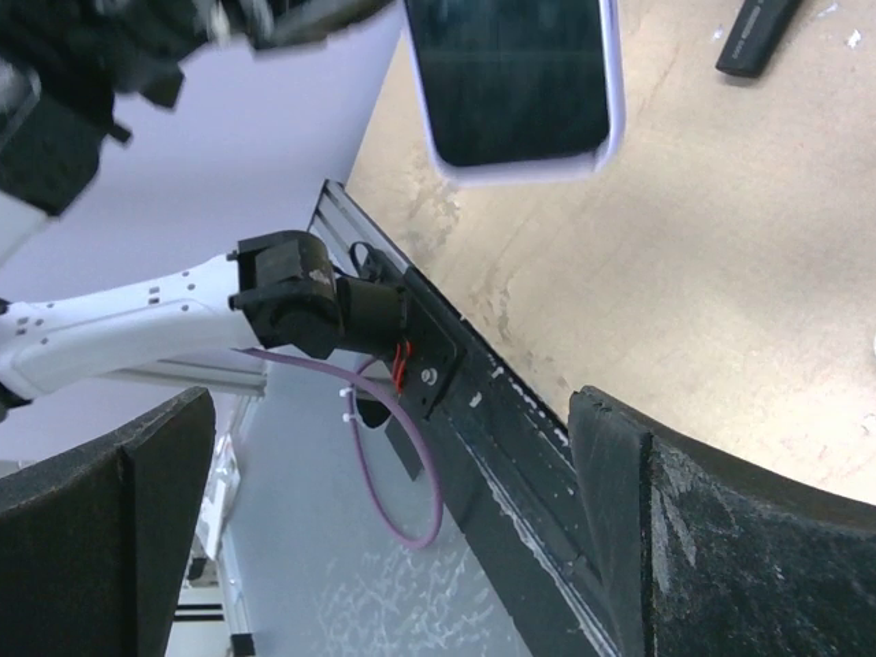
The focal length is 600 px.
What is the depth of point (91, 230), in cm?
67.5
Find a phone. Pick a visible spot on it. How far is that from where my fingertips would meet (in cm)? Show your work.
Where the fingertips would meet: at (392, 399), depth: about 15.0 cm
Phone: at (513, 58), depth: about 20.5 cm
Forward = object depth - fingertip depth = 20.5 - 15.0 = 5.5 cm
Right of the fingertips: about 4.2 cm
Down from the fingertips: about -11.2 cm
Straight-line distance = sqrt(forward^2 + right^2 + down^2) = sqrt(5.5^2 + 4.2^2 + (-11.2)^2) = 13.2 cm
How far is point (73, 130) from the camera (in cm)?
29.5
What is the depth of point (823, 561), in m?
0.061
